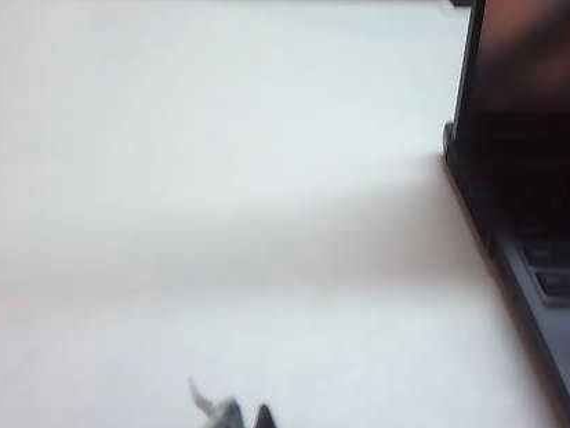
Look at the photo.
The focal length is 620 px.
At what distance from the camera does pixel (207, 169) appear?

391 mm

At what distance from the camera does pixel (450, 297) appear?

304 mm

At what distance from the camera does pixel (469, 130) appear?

377 mm

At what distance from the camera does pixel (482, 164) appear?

364 mm

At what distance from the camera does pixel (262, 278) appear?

314 mm

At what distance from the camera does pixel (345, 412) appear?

253 mm

